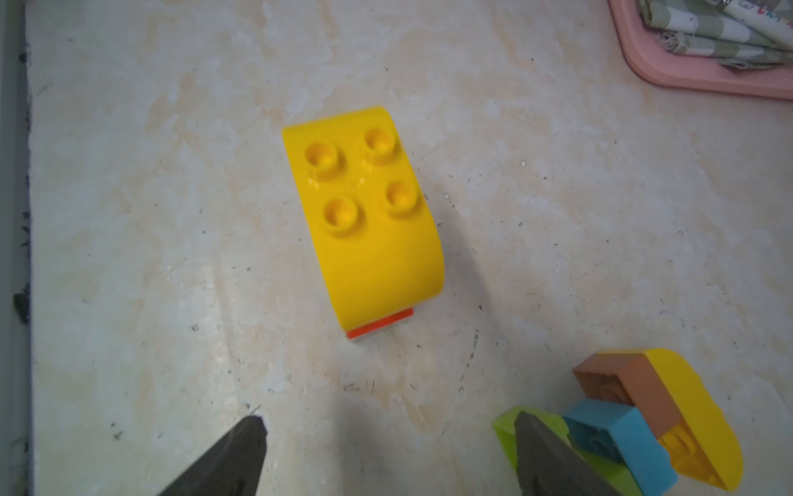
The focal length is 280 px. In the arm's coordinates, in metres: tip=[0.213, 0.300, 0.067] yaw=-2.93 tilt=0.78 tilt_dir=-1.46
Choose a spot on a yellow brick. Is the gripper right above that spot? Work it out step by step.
Yellow brick: at (364, 214)
Spot straight below the gripper: (382, 401)
Gap right in the image: about -0.012 m
Gap up in the image: about 0.053 m
Image right, in the arm's axes = (cos(yaw), sin(yaw)) = (cos(-2.93), sin(-2.93)) = (-0.978, -0.210)
Image up, in the arm's axes = (-sin(yaw), cos(yaw)) = (0.210, -0.978)
Move = gap right * image right + gap up * image up = -0.012 * (-0.978, -0.210) + 0.053 * (0.210, -0.978) = (0.023, -0.049) m
Target = tip + move = (0.213, 0.300) + (0.023, -0.049) = (0.236, 0.251) m
Distance to move = sqrt(0.023^2 + (-0.049)^2) = 0.054 m
Lined up (within 0.02 m)? 0.054 >= 0.02, so no
